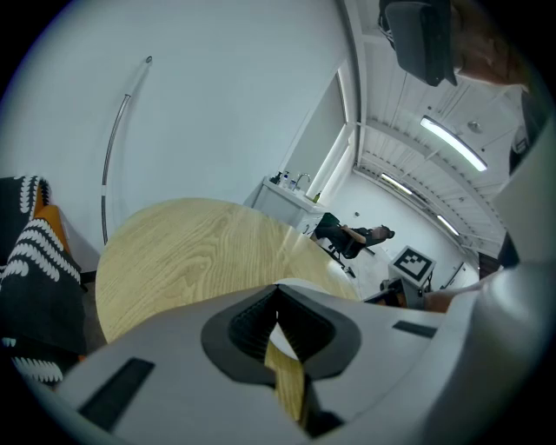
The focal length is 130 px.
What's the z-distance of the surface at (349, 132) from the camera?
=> Roughly 153.8 cm.
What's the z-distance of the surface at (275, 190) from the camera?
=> Roughly 91.3 cm.
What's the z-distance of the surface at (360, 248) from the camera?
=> Roughly 129.4 cm.
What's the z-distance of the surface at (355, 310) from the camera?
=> Roughly 6.1 cm.
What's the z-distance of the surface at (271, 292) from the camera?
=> Roughly 9.3 cm.
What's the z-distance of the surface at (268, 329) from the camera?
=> Roughly 8.5 cm.
